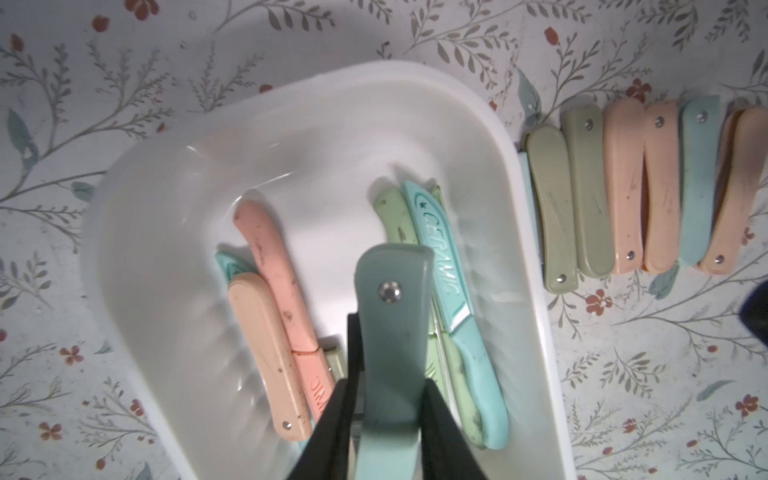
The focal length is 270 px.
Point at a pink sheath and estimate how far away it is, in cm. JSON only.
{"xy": [254, 224], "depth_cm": 14.7}
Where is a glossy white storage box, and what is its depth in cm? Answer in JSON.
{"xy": [310, 145], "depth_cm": 14.9}
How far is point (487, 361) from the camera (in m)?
0.165
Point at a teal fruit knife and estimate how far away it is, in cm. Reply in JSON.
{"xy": [433, 229], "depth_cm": 15.2}
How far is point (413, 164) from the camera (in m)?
0.156
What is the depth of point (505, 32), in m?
0.149
